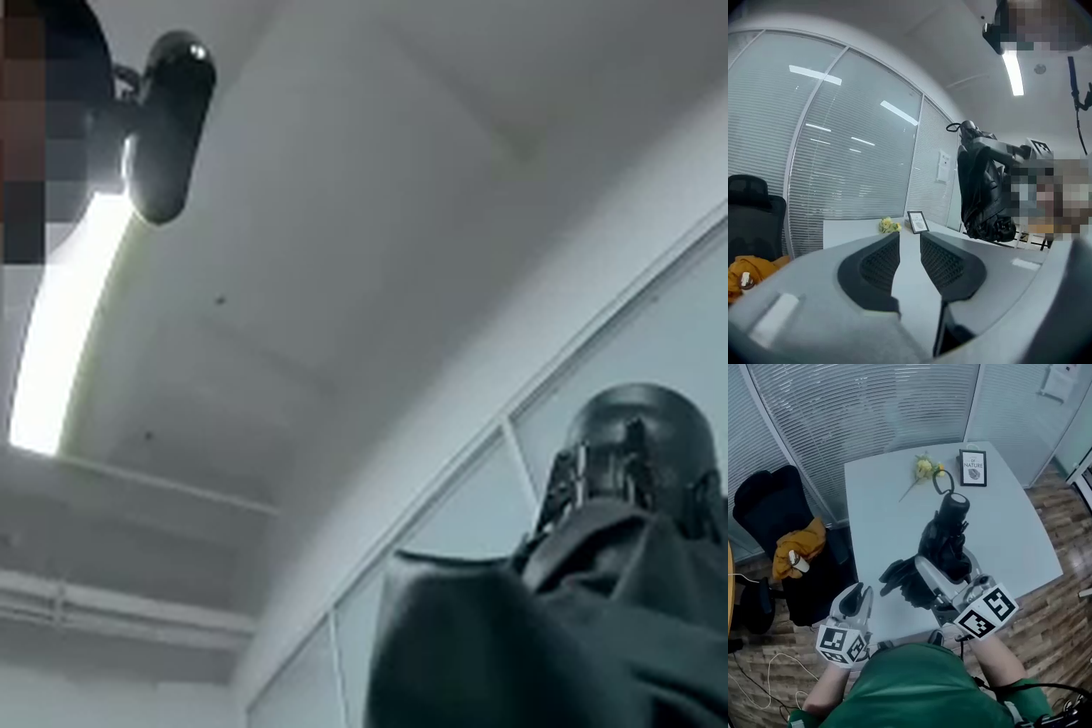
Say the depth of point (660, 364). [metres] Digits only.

1.17

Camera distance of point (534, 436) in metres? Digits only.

1.46

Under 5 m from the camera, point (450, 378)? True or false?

True.

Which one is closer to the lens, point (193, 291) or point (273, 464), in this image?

point (193, 291)

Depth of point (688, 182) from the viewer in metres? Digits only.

1.42

